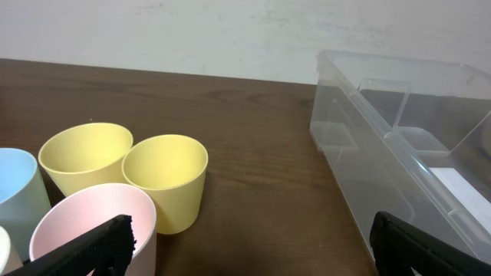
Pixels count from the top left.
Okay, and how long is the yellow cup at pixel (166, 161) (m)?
0.095 m
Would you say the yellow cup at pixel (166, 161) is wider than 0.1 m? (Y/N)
N
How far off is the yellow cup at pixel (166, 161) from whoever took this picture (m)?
0.274 m
